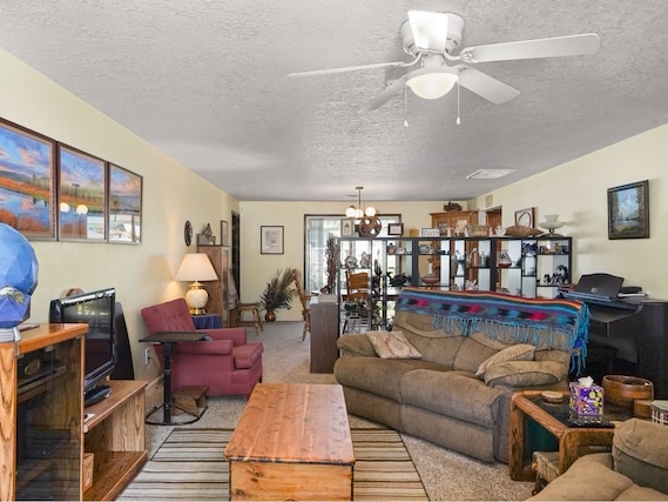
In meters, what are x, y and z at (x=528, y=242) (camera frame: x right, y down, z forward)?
(2.11, -0.09, 4.99)

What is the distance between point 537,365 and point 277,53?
7.92 feet

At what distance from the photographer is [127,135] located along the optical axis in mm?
3660

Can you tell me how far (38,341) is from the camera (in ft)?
5.28

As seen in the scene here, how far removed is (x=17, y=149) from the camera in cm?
232

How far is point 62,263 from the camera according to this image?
2.78m

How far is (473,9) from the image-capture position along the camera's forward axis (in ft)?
6.20

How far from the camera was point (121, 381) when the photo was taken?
285 cm

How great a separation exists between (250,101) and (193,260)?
2409 mm

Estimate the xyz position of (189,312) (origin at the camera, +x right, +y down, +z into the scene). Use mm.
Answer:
(-1483, 626, 4621)

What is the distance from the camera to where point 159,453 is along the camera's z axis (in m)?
2.88

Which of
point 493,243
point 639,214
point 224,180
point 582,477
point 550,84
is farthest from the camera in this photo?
point 224,180

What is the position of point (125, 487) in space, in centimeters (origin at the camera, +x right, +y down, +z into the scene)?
(-113, 127, 242)

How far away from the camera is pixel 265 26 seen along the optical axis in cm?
200

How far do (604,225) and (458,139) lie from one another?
1.70m

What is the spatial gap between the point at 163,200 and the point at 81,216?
5.28 ft

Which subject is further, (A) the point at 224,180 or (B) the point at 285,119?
(A) the point at 224,180

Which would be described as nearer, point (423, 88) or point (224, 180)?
point (423, 88)

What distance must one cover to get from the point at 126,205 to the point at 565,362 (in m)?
3.46

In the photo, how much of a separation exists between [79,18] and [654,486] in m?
2.85

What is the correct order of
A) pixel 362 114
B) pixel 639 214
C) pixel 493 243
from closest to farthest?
pixel 362 114 → pixel 639 214 → pixel 493 243

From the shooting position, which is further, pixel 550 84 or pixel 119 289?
pixel 119 289

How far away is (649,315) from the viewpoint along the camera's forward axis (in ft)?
11.5
